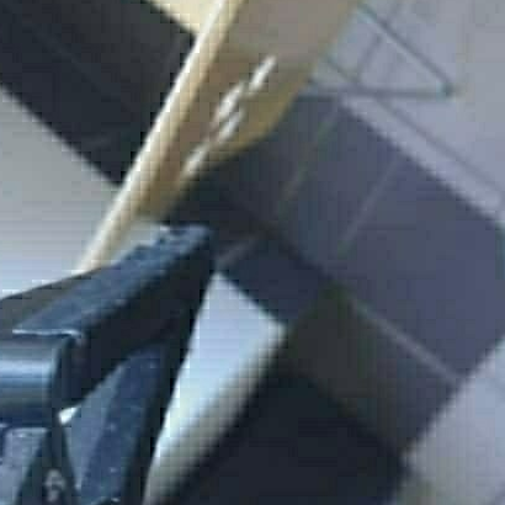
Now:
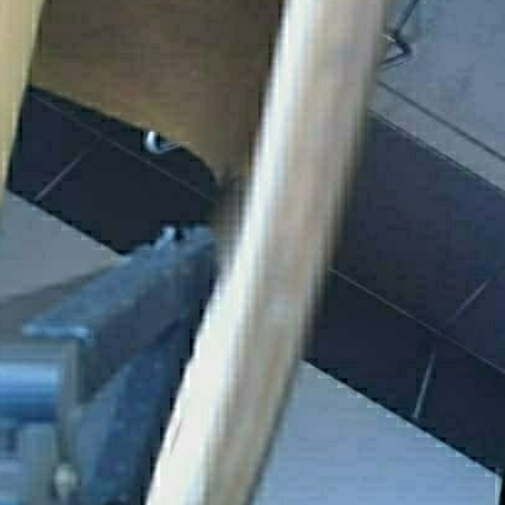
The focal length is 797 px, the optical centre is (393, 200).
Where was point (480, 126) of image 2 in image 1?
[491, 154]
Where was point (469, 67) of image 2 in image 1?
[482, 101]
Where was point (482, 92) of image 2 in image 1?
[492, 124]
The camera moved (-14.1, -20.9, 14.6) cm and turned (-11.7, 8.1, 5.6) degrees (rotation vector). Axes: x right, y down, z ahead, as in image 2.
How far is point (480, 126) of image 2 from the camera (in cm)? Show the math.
In image 1: (491, 154)
Lens distortion: small
Corrected for the turn = (491, 154) rotated by (11.7, -8.1, -5.6) degrees = (366, -17)
Shift in y = -17 - 126 = -143 px
Pixels from centre = -17 - 200 = -217 px
Depth = (focal length · move down - pixels from centre · move ahead) / shift = (797 · (-20.9) - (-217) · 14.6) / (-143) = (-16657.3 - (-3168.2)) / (-143) = -13489.1 / (-143) = 94.3 cm
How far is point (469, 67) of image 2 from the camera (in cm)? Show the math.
In image 1: (482, 101)
Lens distortion: small
Corrected for the turn = (482, 101) rotated by (11.7, -8.1, -5.6) degrees = (352, -73)
Shift in y = -73 - 67 = -140 px
Pixels from centre = -73 - 200 = -273 px
Depth = (focal length · move down - pixels from centre · move ahead) / shift = (797 · (-20.9) - (-273) · 14.6) / (-140) = (-16657.3 - (-3985.8)) / (-140) = -12671.5 / (-140) = 90.5 cm
